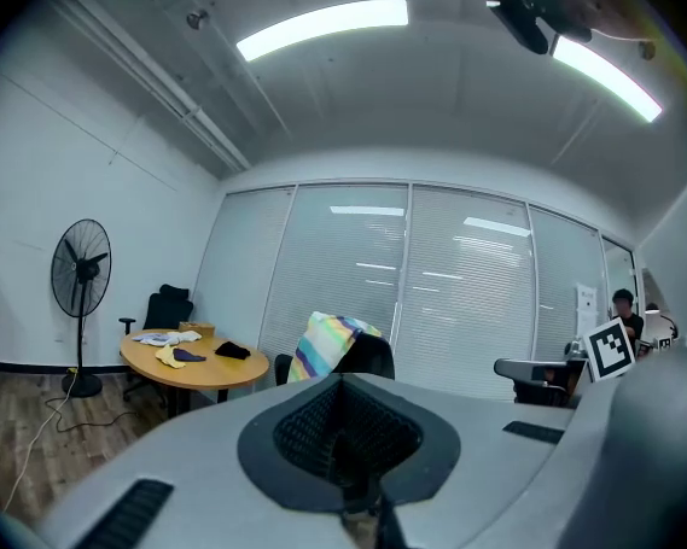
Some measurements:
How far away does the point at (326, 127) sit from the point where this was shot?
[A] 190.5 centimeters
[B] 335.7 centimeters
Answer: A
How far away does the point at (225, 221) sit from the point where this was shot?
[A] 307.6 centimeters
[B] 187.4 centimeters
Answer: B
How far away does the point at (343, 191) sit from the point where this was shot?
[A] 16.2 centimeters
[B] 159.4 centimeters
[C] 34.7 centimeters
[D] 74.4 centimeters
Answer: B
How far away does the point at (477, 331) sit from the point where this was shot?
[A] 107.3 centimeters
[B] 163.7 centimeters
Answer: A
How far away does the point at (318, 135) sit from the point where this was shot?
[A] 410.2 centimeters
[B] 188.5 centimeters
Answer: B
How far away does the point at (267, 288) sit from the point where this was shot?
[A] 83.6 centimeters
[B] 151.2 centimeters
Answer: B
